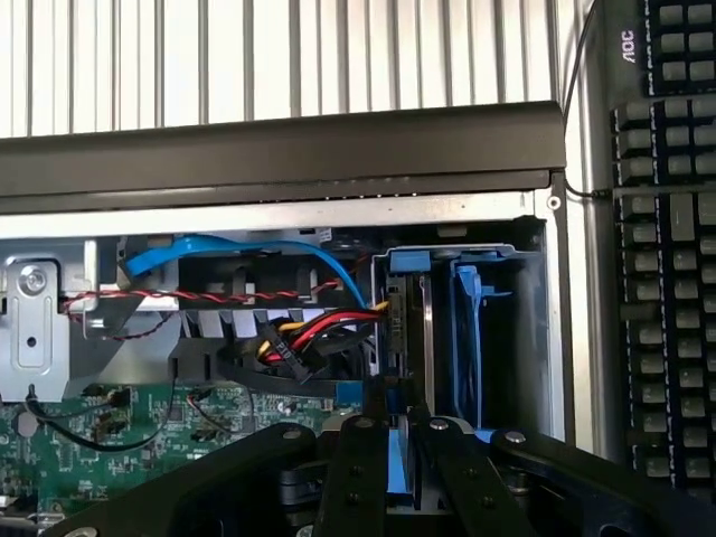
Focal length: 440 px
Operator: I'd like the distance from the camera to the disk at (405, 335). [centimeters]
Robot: 18.8 cm from the camera.
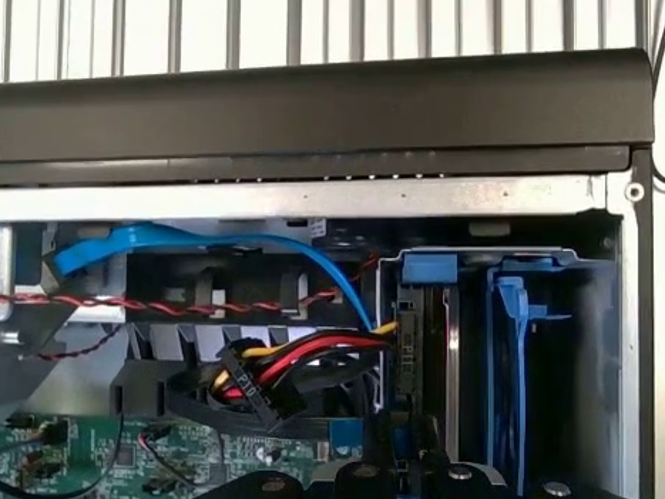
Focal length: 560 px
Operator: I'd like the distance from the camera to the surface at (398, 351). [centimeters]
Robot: 16.6 cm from the camera.
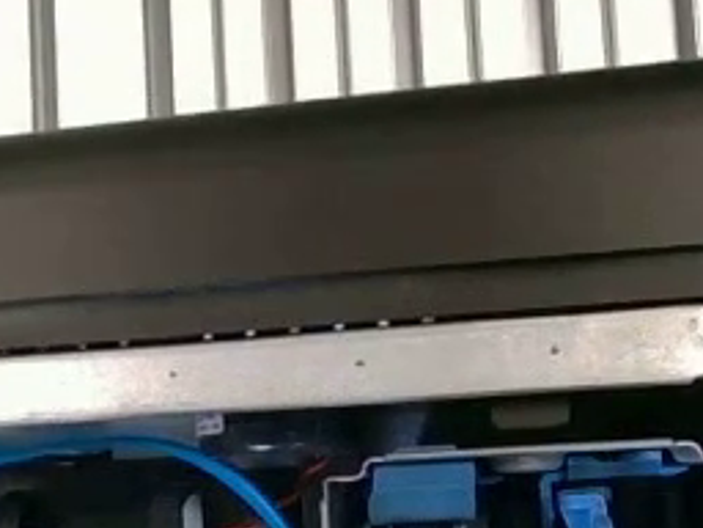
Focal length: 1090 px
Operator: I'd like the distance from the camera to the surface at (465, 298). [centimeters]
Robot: 15.7 cm from the camera.
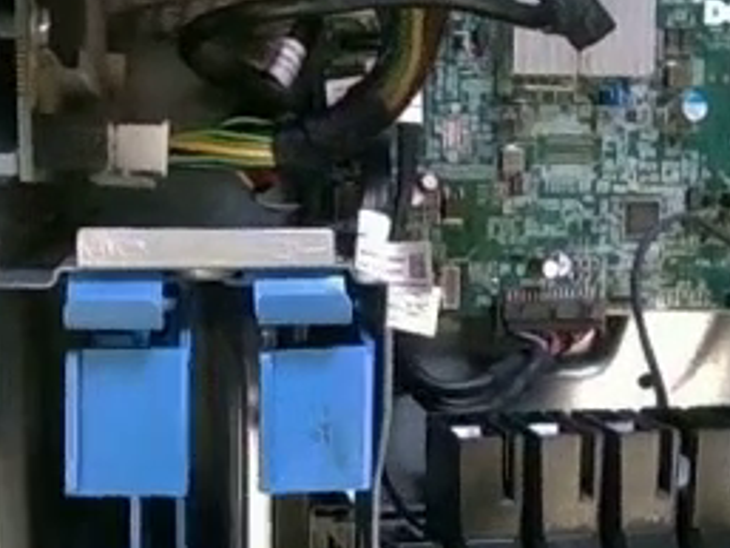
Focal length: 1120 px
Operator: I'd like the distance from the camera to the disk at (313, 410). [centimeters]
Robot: 19.8 cm from the camera.
